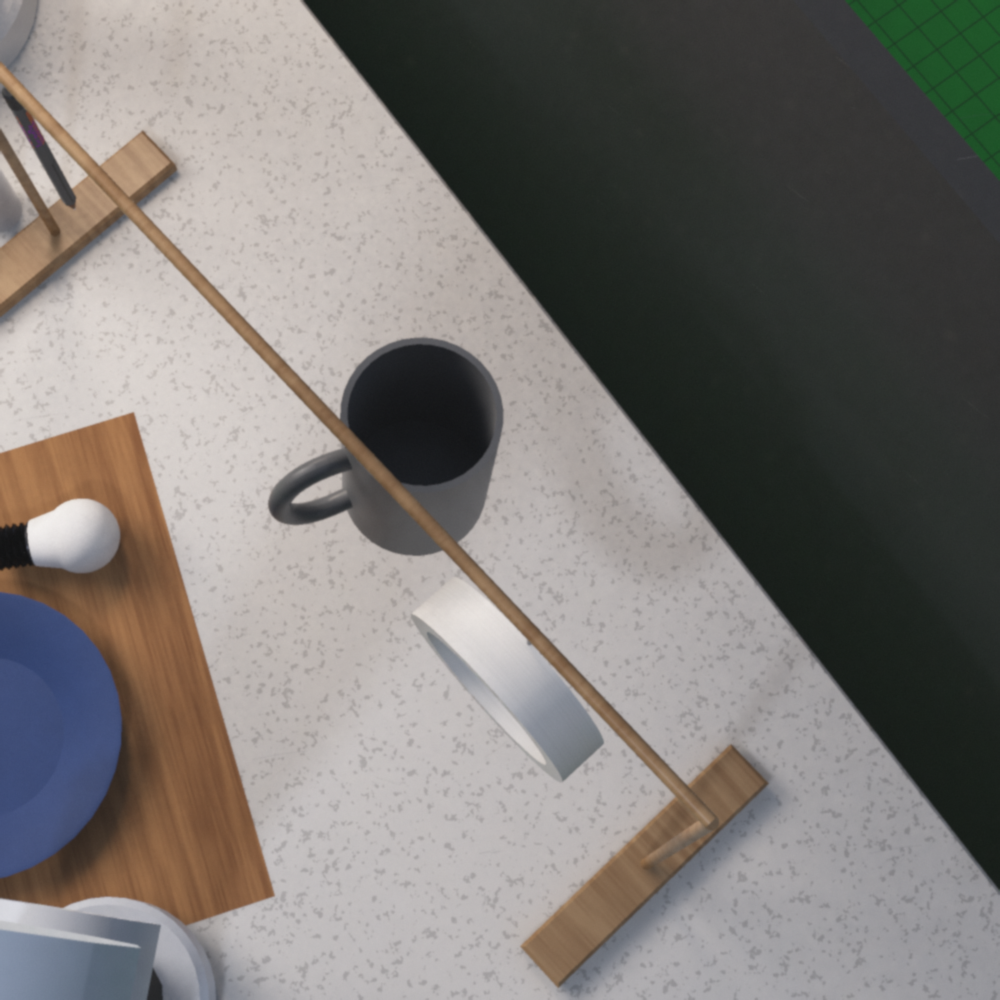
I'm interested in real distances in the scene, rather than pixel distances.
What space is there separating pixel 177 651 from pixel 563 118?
0.494 metres

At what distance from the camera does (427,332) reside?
1.113 meters

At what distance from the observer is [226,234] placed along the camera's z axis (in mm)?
1127

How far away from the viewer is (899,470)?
3.871ft

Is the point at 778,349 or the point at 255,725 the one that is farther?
the point at 778,349

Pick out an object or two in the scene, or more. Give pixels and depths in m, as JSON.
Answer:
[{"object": "bulb", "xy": [63, 538], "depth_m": 1.041}, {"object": "mug", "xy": [416, 437], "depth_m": 0.887}]

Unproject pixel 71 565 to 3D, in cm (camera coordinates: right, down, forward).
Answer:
(-23.8, 3.6, 104.8)

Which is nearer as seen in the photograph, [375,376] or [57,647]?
[375,376]

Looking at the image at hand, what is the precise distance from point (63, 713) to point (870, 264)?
508mm

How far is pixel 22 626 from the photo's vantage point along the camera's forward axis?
105.6cm

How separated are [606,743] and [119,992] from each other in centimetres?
75.1

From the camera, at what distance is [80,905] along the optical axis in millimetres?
1001

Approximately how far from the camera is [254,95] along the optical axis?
114.8 cm

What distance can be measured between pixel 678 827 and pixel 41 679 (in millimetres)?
364

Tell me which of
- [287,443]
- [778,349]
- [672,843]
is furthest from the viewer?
[778,349]

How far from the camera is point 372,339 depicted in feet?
3.647

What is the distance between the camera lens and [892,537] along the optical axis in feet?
4.172

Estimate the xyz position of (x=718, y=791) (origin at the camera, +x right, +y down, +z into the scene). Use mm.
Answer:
(120, 160, 1038)
